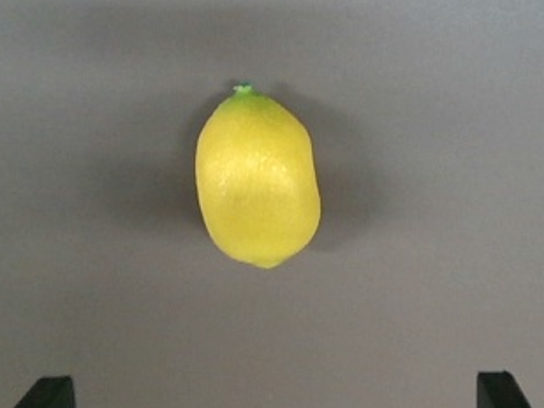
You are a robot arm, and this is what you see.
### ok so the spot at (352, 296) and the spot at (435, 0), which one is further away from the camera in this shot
Given the spot at (352, 296) and the spot at (435, 0), the farther one from the lens is the spot at (352, 296).

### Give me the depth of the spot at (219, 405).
The spot at (219, 405) has a depth from the camera of 0.436 m.

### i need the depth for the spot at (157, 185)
The spot at (157, 185) lies at roughly 0.388 m from the camera.

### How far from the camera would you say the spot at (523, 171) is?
The depth at the spot at (523, 171) is 0.363 m.

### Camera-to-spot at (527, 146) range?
The distance between the lens and the spot at (527, 146) is 0.358 m.

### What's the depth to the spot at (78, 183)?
The spot at (78, 183) is at a depth of 0.393 m.

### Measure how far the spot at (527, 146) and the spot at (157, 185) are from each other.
The spot at (527, 146) and the spot at (157, 185) sit about 0.205 m from each other.

